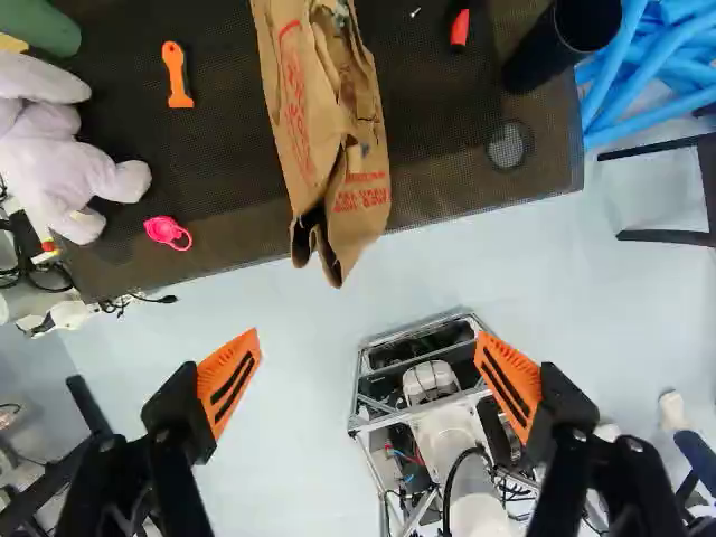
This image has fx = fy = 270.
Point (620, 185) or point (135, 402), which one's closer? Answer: point (620, 185)
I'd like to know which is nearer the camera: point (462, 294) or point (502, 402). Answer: point (502, 402)
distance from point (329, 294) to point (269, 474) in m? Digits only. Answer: 1.17
